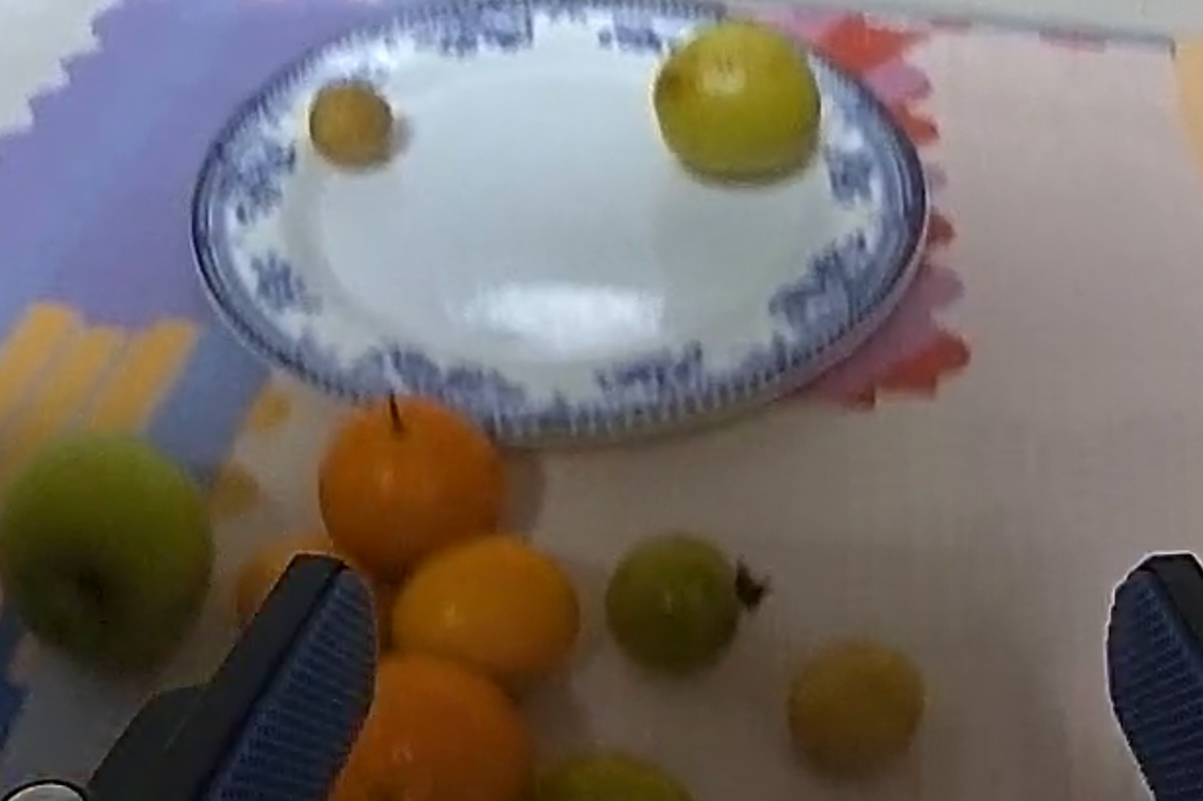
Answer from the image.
If the yellow-green fruit at <733, 104> were nudged slightly to the left from the camera's view, would the yellow-green fruit at <733, 104> and the small yellow fruit at <347, 124> end up further apart or closer together? Answer in JSON.
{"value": "closer together"}
Would the test x < width / 2 evaluate to true for the small yellow fruit at <347, 124>? Answer in JSON.
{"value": "yes"}
If something struck the blue-rimmed white plate at <857, 282> on its left as seen in the photo, would the blue-rimmed white plate at <857, 282> move toward the edge or the middle of the frame? Answer in JSON.
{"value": "the edge"}
